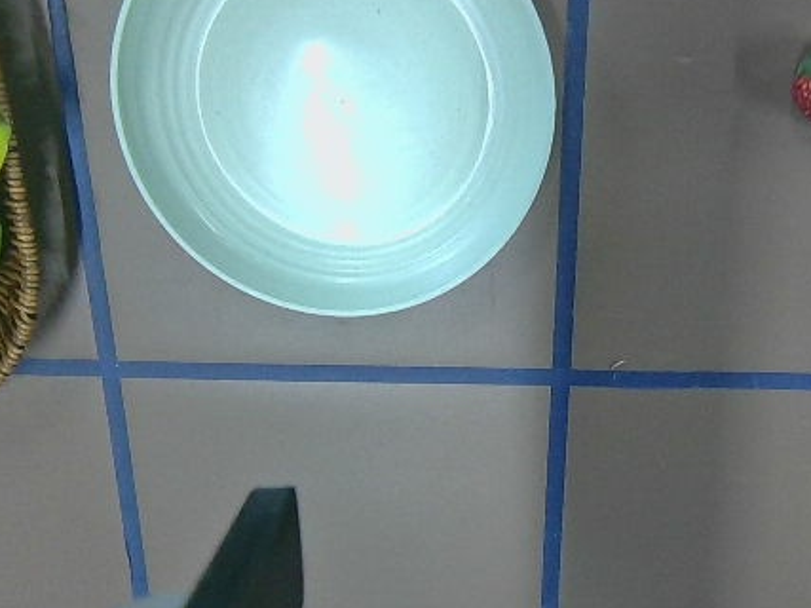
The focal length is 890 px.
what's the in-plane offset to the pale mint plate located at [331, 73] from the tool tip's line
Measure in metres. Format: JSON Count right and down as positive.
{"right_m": -0.096, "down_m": -0.083}
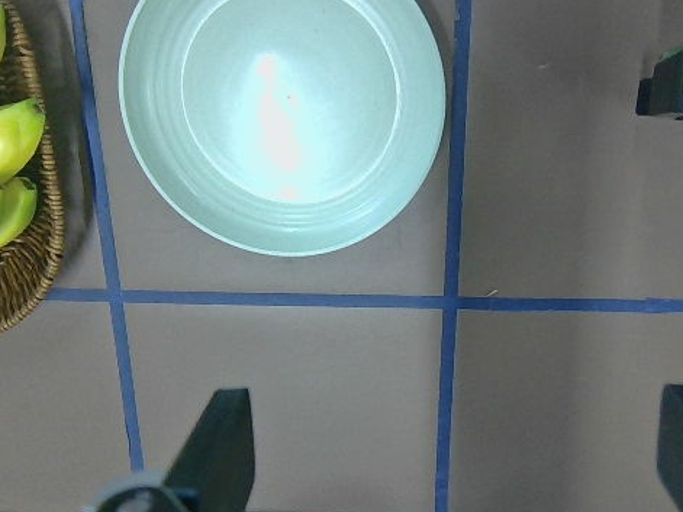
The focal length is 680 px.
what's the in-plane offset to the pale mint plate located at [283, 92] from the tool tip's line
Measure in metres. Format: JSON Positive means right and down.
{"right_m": -0.095, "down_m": -0.072}
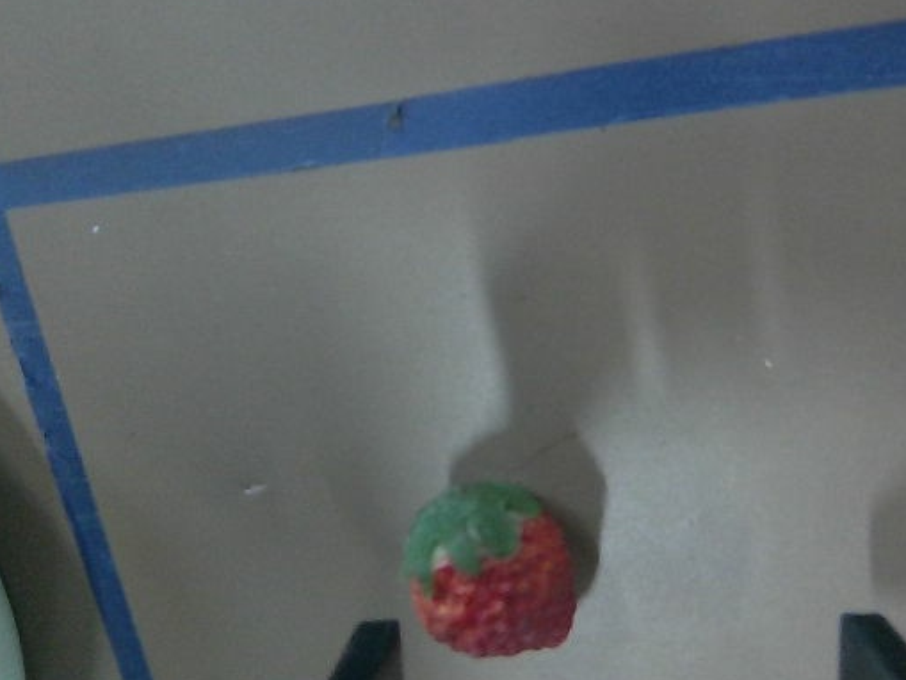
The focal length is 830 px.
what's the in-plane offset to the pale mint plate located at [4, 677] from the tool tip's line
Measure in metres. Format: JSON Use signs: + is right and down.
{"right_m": -0.141, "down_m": 0.022}
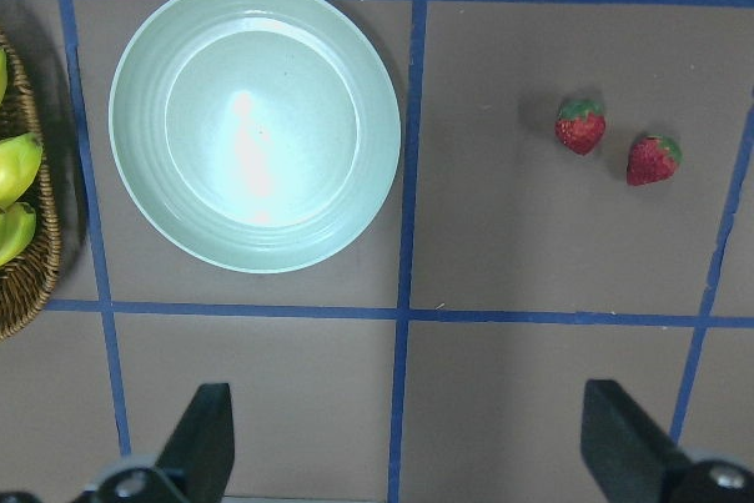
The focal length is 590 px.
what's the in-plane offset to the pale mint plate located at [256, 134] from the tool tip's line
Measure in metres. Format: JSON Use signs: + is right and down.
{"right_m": -0.094, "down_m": -0.067}
